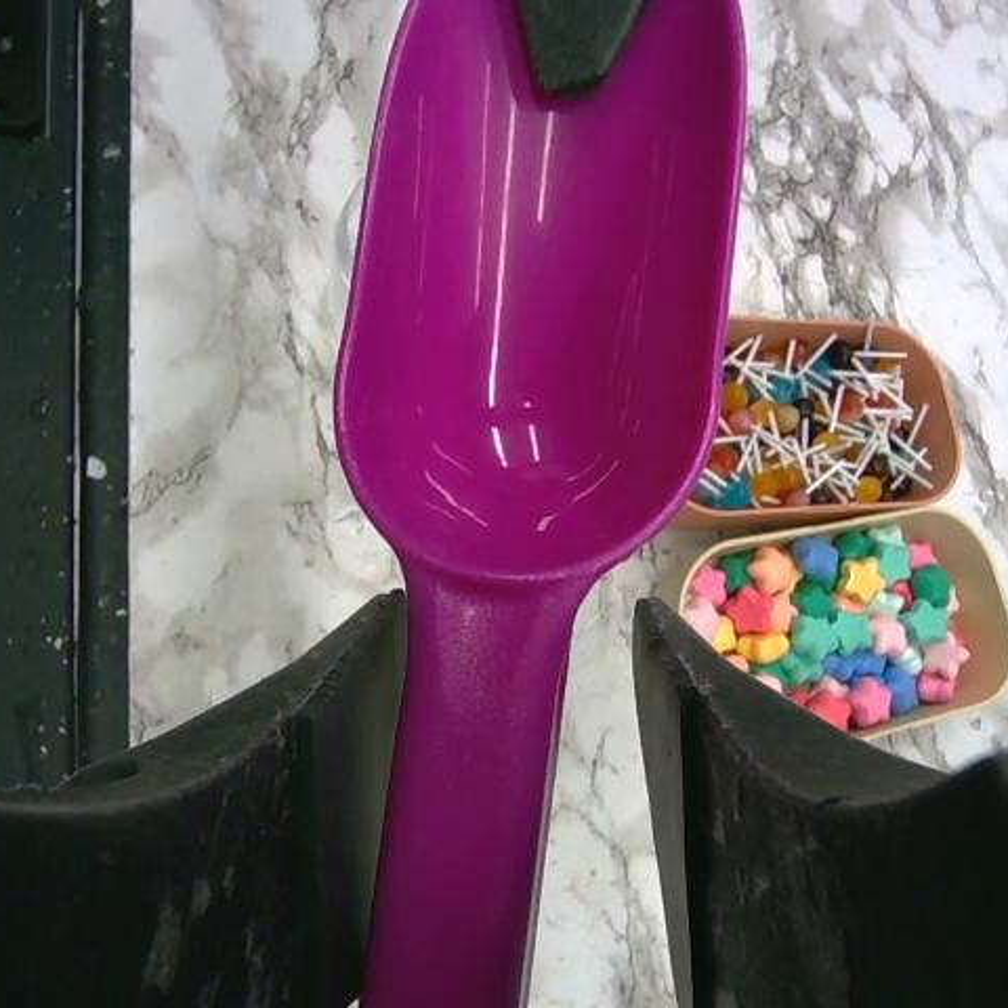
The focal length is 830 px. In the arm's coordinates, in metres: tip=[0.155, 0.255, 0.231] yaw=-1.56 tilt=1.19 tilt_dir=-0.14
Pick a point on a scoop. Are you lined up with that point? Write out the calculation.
Scoop: pixel (528, 389)
Where the gripper would land if lowered straight down: (518, 617)
Gap right in the picture: about -0.004 m
Gap up in the picture: about 0.037 m
Picture right, in the arm's axes = (cos(yaw), sin(yaw)) = (cos(-1.56), sin(-1.56)) = (0.011, -1.000)
Picture up, in the arm's axes = (-sin(yaw), cos(yaw)) = (1.000, 0.011)
Move = gap right * picture right + gap up * picture up = -0.004 * (0.011, -1.000) + 0.037 * (1.000, 0.011) = (0.037, 0.004) m
Goal = tip + move = (0.155, 0.255) + (0.037, 0.004) = (0.192, 0.259) m
Length of the move = sqrt(0.037^2 + 0.004^2) = 0.037 m
Lined up (within 0.02 m)? 0.037 >= 0.02, so no
